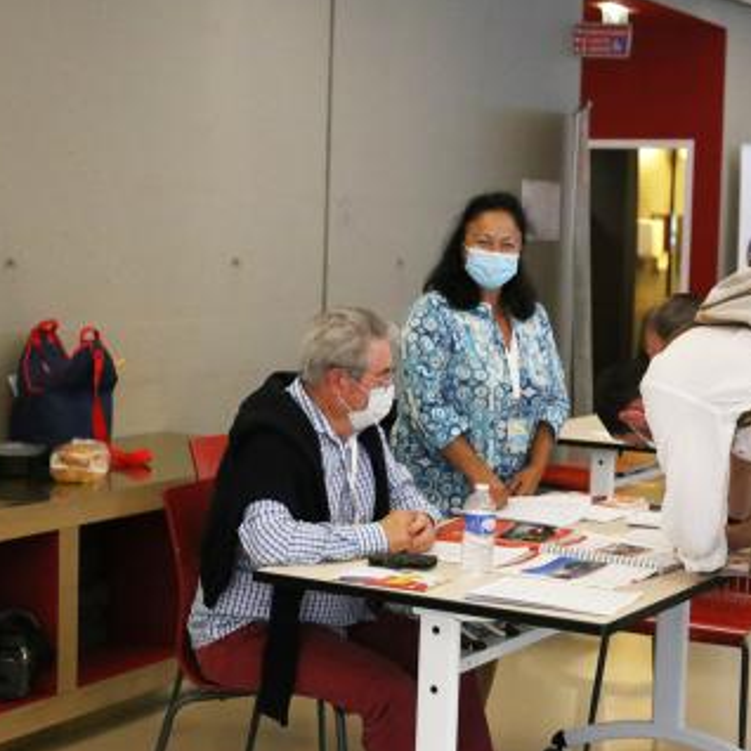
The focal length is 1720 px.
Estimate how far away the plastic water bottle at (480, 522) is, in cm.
369.1
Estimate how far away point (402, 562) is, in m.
3.715
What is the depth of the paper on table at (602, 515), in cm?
446.3
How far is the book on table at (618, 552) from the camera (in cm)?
398.2
